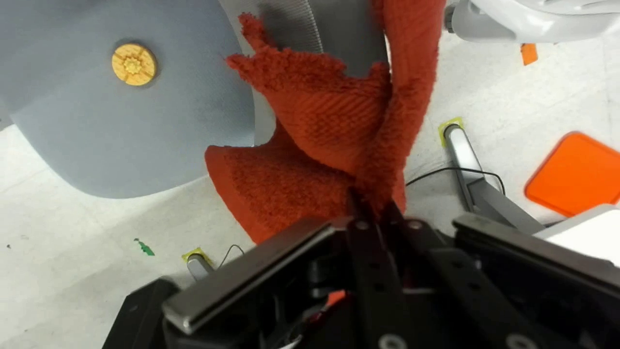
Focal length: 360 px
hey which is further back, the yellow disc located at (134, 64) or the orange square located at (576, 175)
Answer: The orange square, by depth.
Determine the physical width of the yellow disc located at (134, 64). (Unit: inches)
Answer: I'd estimate 3.0 inches.
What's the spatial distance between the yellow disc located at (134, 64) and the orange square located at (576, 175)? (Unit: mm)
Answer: That's roughly 1483 millimetres.
